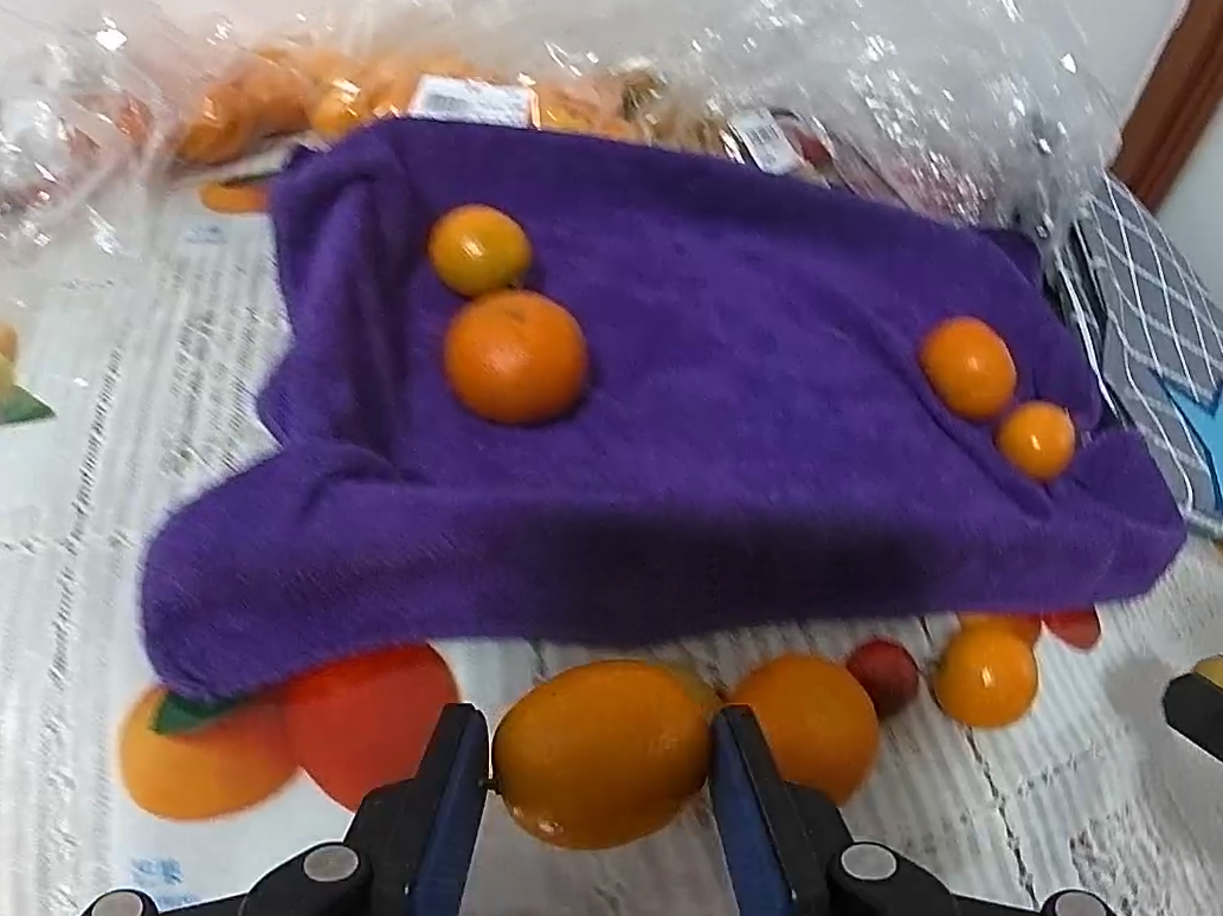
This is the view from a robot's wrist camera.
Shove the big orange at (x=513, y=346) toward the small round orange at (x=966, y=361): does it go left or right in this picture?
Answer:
right
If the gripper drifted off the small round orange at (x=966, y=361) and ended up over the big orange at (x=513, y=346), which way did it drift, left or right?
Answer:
left
